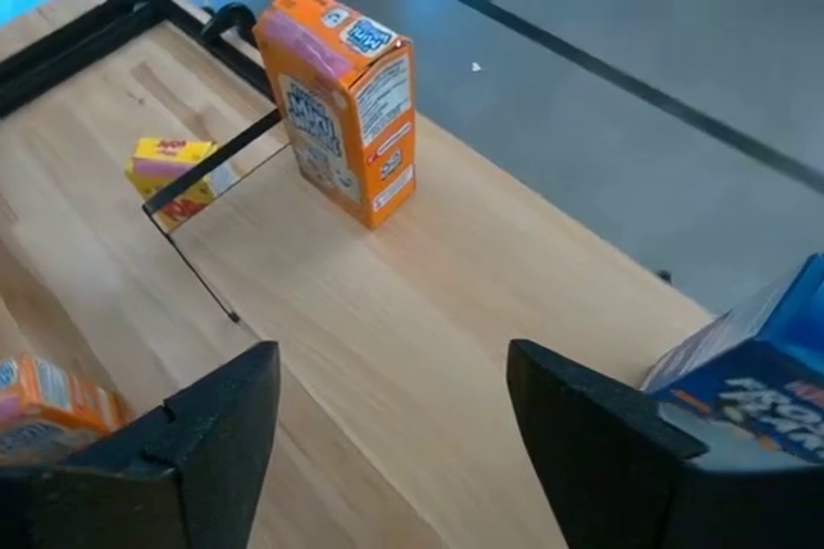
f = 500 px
**How much up or down, in gripper terms, separates the jaws' aim from the blue box at pixel (756, 366)? (in cm) Tell me briefly.**
2.9 cm down in the tool frame.

**Vertical offset of the orange box at pixel (344, 107) w.r.t. gripper axis, tool frame. (in cm) Tell me briefly.**
Go 4.8 cm up.

**Estimate the left/right move needed to align the gripper with the orange box at pixel (344, 107). (in cm) Tell me briefly.**
That's 1.5 cm to the left.

**Find the depth of the orange box at pixel (344, 107). (in cm) Tell me briefly.**
Looks like 23.2 cm.

